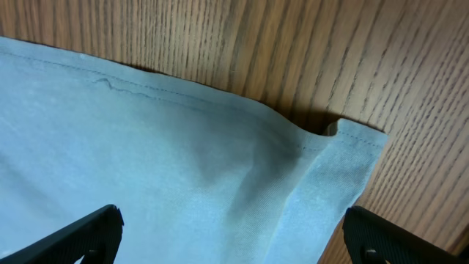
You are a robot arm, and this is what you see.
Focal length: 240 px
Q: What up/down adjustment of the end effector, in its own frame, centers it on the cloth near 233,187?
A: down 3.7 cm
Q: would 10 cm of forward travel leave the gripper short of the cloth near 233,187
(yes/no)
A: no
